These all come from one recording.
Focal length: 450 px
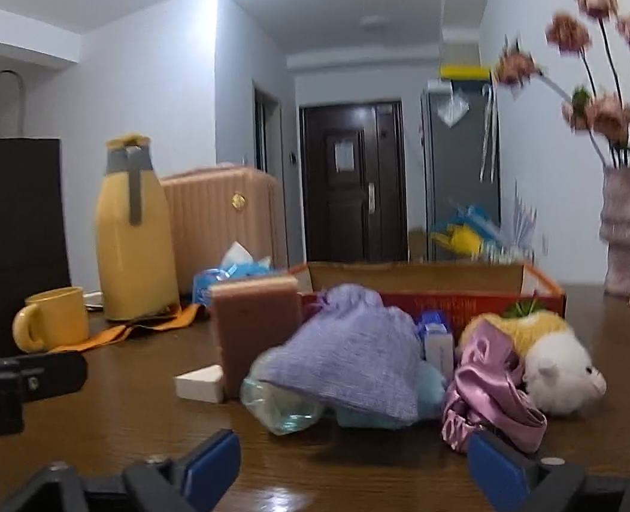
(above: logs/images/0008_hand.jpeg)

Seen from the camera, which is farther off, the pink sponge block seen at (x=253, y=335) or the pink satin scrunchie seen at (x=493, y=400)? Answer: The pink sponge block, I'd say.
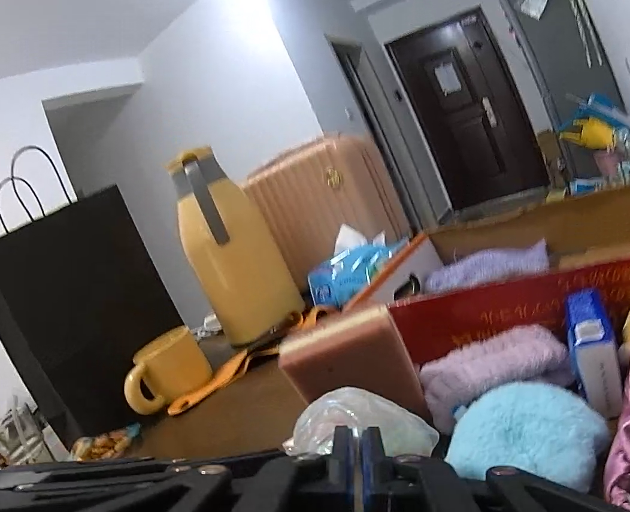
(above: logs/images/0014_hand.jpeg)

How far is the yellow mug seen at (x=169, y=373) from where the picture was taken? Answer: I'd estimate 56.3 centimetres.
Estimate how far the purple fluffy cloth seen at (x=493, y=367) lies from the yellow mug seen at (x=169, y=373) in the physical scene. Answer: Somewhere around 44.4 centimetres.
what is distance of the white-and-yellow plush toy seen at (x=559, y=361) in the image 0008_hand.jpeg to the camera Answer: The white-and-yellow plush toy seen at (x=559, y=361) in the image 0008_hand.jpeg sits about 28.2 centimetres away.
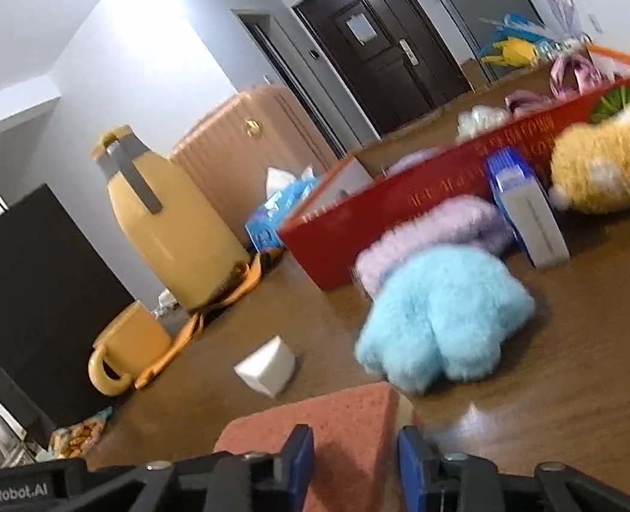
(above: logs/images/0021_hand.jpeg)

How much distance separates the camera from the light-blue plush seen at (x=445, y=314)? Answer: 20.0 centimetres.
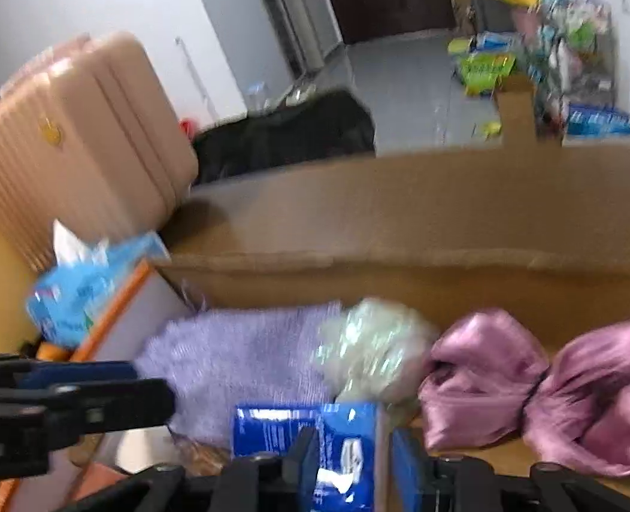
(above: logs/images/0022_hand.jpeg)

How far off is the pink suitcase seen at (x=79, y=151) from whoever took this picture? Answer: About 38.5 centimetres from the camera.
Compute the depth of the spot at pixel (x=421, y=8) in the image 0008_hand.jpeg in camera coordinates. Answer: The depth is 351.5 centimetres.
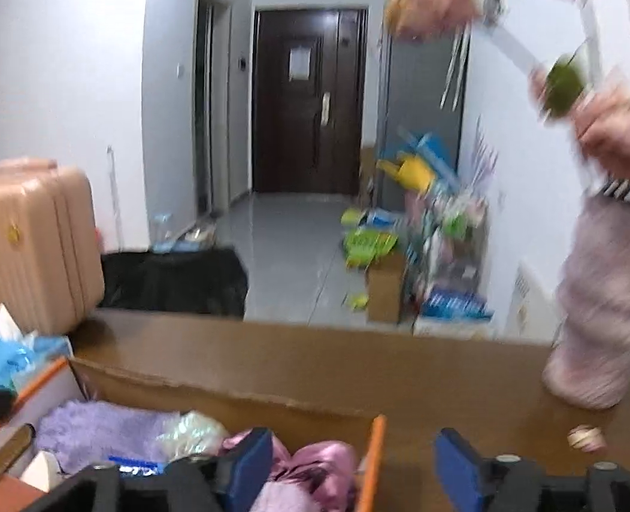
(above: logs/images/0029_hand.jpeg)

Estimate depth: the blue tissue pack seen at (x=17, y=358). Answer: Looks like 41.8 centimetres.
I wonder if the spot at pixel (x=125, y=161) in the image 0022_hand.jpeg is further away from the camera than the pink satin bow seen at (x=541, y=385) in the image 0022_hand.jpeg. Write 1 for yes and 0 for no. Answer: 1
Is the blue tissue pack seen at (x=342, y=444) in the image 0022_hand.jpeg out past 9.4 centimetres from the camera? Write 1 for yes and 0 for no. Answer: 1
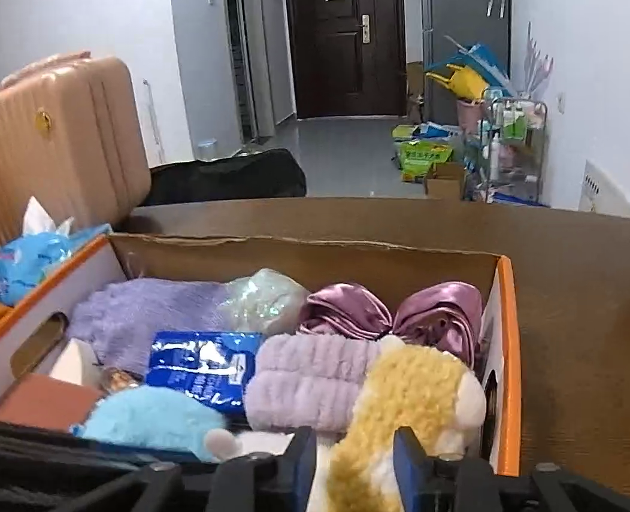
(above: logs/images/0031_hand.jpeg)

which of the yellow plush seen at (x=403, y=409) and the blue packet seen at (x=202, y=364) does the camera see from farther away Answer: The blue packet is more distant.
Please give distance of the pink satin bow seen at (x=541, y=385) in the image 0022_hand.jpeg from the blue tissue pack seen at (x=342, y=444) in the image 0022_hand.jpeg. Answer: About 9.5 centimetres, straight-line.
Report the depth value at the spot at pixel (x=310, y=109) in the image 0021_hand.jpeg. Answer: Around 392.7 centimetres.
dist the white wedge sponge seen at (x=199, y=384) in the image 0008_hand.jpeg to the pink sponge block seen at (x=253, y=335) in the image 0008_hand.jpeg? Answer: It's about 6.9 centimetres.
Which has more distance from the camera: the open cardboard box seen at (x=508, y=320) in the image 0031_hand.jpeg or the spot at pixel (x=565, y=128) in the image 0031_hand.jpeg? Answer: The spot at pixel (x=565, y=128) in the image 0031_hand.jpeg is further.
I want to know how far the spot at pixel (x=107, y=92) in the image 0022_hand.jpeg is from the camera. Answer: The camera is 39.6 centimetres from the spot at pixel (x=107, y=92) in the image 0022_hand.jpeg.
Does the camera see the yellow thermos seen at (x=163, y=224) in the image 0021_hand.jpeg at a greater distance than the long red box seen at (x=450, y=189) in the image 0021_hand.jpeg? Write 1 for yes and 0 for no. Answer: 1
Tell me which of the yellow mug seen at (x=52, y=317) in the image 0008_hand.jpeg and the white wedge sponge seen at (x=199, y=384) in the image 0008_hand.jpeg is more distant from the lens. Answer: The yellow mug sits farther back.
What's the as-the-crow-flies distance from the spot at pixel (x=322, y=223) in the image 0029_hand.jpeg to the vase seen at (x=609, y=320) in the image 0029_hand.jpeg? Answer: I'd say 351.7 centimetres.
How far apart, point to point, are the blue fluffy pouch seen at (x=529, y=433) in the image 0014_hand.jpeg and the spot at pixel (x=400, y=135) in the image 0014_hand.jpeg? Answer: About 441.0 centimetres.
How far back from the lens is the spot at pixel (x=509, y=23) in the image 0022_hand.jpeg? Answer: Maybe 226.1 centimetres.
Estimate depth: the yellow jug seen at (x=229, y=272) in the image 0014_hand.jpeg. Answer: Around 66.1 centimetres.
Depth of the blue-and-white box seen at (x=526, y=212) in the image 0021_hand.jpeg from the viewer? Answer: I'd estimate 22.2 centimetres.
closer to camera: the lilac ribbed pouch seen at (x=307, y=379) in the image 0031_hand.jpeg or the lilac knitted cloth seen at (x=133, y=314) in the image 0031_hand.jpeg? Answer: The lilac ribbed pouch is nearer the lens.
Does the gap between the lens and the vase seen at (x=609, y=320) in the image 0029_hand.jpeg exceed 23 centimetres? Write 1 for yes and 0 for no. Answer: 1
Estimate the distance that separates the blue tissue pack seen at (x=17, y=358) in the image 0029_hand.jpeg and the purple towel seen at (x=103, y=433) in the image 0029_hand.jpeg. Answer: Looks like 17.5 centimetres.
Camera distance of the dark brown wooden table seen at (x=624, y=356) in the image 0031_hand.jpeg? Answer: 26.5 centimetres.
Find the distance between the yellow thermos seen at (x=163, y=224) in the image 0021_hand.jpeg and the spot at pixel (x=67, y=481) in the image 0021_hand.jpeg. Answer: Roughly 55.7 centimetres in a straight line.
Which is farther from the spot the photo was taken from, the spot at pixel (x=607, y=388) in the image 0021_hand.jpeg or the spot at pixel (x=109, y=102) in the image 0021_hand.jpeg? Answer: the spot at pixel (x=109, y=102) in the image 0021_hand.jpeg
